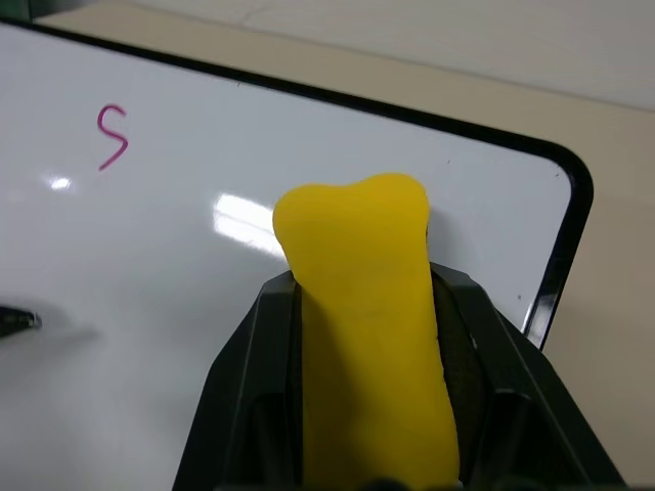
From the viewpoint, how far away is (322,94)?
12.7cm

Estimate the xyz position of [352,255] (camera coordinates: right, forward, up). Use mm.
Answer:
(7, 90, -2)

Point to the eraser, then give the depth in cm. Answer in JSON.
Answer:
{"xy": [368, 327], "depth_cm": 8.5}

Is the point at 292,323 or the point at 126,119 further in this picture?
the point at 126,119

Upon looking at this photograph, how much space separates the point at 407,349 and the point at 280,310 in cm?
2.7

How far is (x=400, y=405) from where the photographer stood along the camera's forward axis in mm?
79

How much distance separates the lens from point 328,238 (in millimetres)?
91

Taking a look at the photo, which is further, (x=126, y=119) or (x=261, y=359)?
(x=126, y=119)

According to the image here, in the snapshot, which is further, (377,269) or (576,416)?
(377,269)

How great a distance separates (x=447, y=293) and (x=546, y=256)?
0.111 ft

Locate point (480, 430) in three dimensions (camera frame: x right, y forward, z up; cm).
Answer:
(2.6, 6.6, -3.1)

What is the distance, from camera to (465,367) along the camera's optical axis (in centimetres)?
7.1

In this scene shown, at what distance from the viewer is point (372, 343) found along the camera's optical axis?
0.083m

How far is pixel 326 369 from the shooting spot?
83 millimetres

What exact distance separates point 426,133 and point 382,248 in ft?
0.149

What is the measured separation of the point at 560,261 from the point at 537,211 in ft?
0.046

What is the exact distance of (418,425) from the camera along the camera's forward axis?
0.254 feet

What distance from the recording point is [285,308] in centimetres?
8.1
